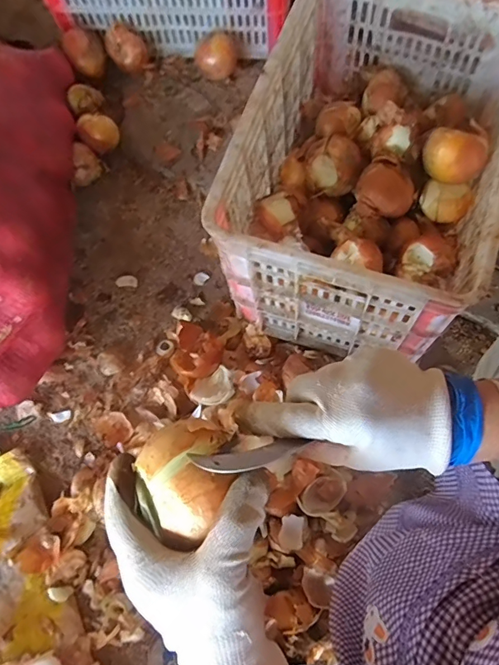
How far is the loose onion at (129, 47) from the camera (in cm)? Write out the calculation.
Edges: (124, 24), (125, 72)
Real size ~ 10.2 cm
Size in pixels = sqrt((125 - 124)**2 + (72 - 24)**2) = 48 px
Focal length ~ 440 px
Distance from the camera = focal length * real size / size in pixels = 440 * 10.2 / 48 = 93.5 cm
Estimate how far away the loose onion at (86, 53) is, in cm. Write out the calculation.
Edges: (71, 27), (101, 78)
Real size ~ 12.3 cm
Size in pixels = sqrt((101 - 71)**2 + (78 - 27)**2) = 59 px
Distance from the camera = focal length * real size / size in pixels = 440 * 12.3 / 59 = 91.7 cm
